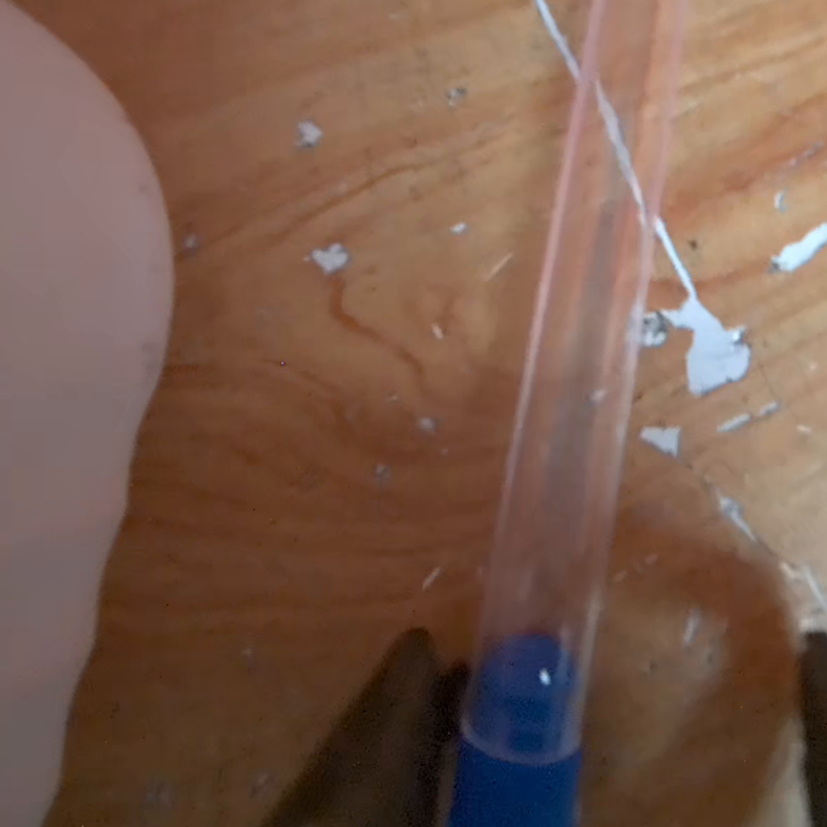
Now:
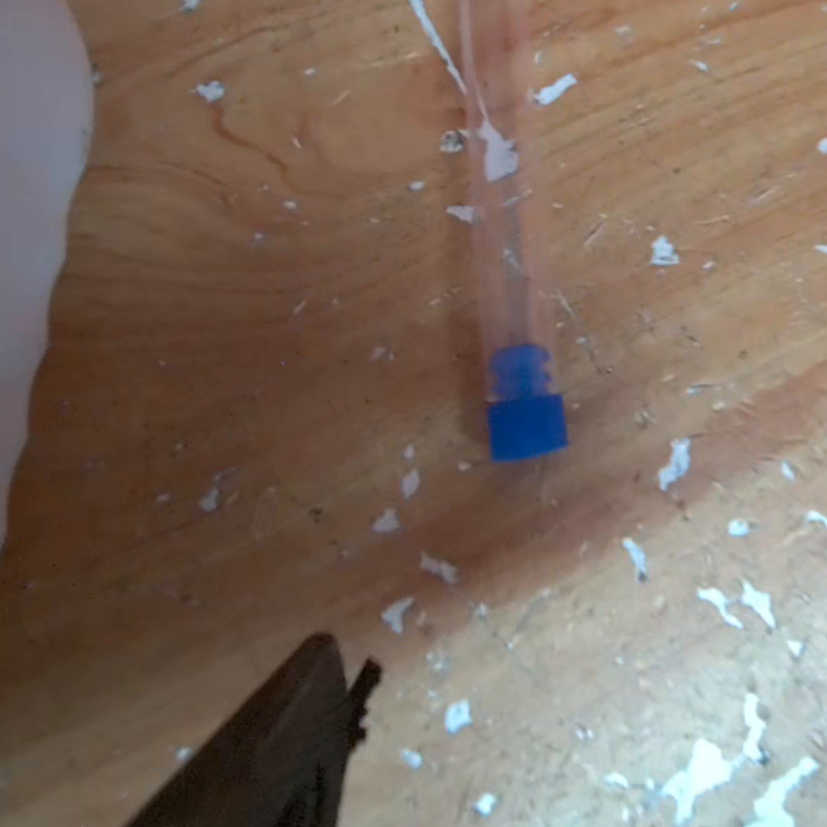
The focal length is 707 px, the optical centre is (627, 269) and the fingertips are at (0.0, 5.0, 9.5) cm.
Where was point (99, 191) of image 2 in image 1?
[181, 400]
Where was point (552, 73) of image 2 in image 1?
[800, 224]
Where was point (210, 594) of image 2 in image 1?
out of view
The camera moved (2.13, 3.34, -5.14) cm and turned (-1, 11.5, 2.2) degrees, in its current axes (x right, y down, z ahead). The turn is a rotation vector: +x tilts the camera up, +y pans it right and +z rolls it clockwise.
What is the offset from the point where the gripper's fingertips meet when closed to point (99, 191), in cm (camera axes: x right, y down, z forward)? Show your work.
Same point in image 1: (181, 400)
Lens distortion: small
Without the rotation = (181, 400) rotated by (1, -11.5, -2.2) degrees = (-41, 431)
Shift in y = 431 − 191 = 240 px
Pixels from centre = 431 − 269 = 162 px
Depth = (focal length × move down − pixels from centre × move ahead) ÷ shift = (707 × 3.34 − 162 × (-5.14)) ÷ 240 = (2361.38 − (-832.68)) ÷ 240 = 3194.06 ÷ 240 = 13.3 cm
Right of the camera = (x − centre x) × depth ÷ focal length = (99 − 627) × 13.3 ÷ 707 = -9.9 cm
Down from the camera = (y − centre y) × depth ÷ focal length = (191 − 269) × 13.3 ÷ 707 = -1.5 cm
Offset = (right, down, depth) − fingertips = (-9.9, -1.5, 13.3) − (0.0, 5.0, 9.5) = (-9.9, -6.5, 3.8) cm
Would closing now pinch that exact spot? no
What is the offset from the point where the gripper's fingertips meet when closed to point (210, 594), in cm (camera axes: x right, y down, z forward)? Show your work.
Same point in image 1: out of view, so can't triangulate
Depth by eye ≈ 13.4 cm
Right of the camera ≈ -7.9 cm
Down from the camera ≈ 5.8 cm
Offset = (right, down, depth) − fingertips = (-7.9, 5.8, 13.4) − (0.0, 5.0, 9.5) = (-7.9, 0.8, 3.9) cm
Would closing now pinch that exact spot? no
